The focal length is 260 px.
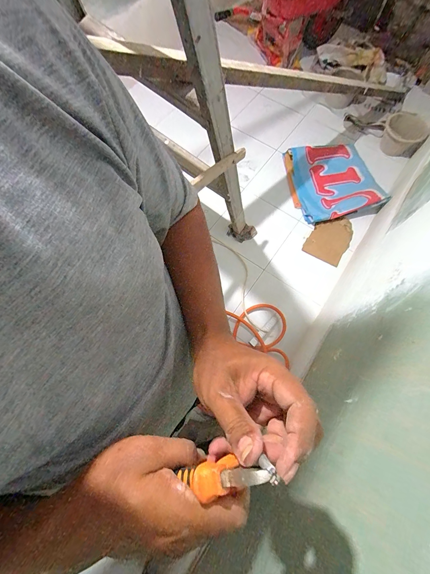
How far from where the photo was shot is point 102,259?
189mm

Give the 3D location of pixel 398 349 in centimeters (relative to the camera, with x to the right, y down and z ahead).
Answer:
(35.3, 12.0, 50.0)

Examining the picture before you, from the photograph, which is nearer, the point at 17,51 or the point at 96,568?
the point at 17,51

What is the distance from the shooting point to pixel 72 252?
171 mm

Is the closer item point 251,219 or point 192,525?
point 192,525

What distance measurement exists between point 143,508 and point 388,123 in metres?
2.287

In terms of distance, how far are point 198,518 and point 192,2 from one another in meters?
0.797

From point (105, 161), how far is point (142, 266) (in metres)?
0.082

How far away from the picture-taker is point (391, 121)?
1.700 metres

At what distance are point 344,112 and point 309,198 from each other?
2.593 feet

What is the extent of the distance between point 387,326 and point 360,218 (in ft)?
3.902

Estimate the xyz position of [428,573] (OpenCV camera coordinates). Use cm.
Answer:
(19.2, 25.7, 23.3)

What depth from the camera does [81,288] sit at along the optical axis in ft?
0.586

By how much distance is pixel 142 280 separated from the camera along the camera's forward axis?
21.9 cm

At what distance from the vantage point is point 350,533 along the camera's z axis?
33.4 cm

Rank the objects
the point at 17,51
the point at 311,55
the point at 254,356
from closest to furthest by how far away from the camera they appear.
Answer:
the point at 17,51 < the point at 254,356 < the point at 311,55

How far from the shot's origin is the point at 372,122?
1.766m

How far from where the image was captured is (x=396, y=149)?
1.730 metres

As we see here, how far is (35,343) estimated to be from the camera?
0.173m

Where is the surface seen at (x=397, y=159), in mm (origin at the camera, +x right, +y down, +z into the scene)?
(1207, -843, 1715)

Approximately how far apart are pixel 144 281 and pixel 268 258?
1341mm

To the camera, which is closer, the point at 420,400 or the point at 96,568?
the point at 420,400

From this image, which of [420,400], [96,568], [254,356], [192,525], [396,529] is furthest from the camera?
[96,568]
